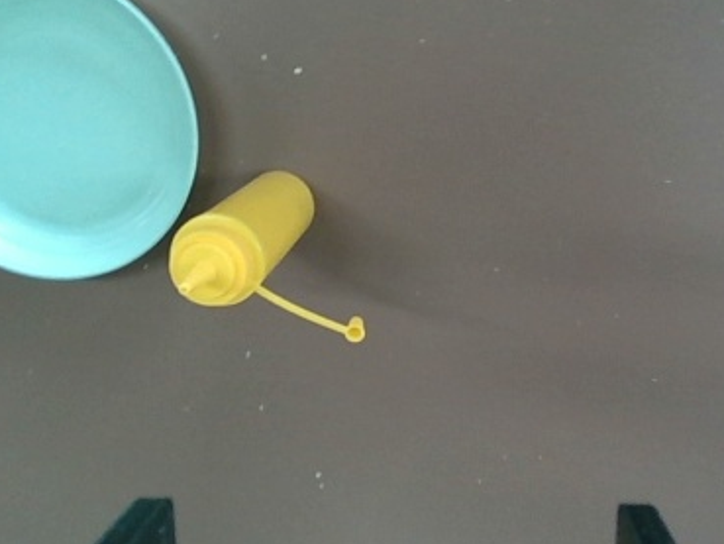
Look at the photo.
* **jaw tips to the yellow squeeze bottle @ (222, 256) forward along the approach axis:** 20.4 centimeters
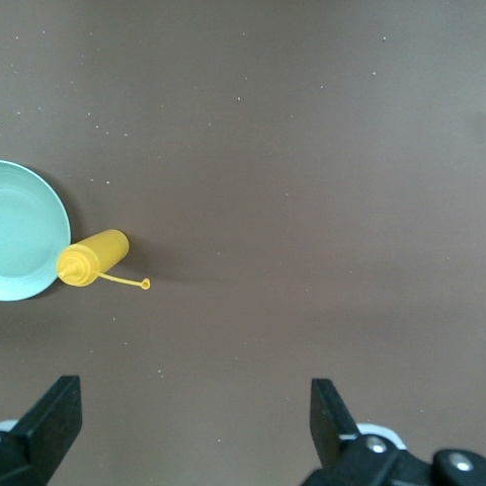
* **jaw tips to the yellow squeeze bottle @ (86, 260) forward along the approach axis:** 26.0 centimeters
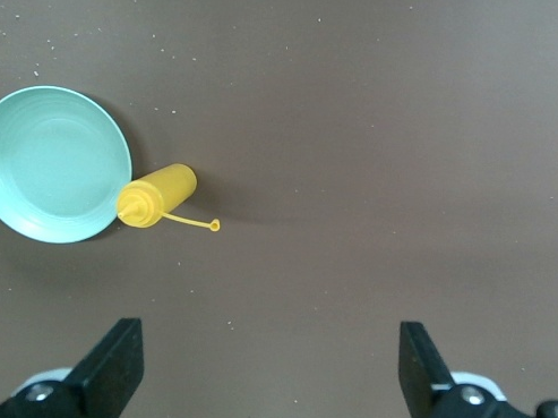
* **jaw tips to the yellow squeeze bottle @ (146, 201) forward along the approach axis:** 26.0 centimeters
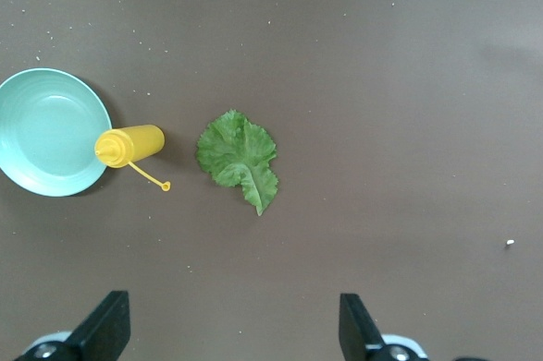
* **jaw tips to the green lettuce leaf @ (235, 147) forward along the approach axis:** 41.0 centimeters
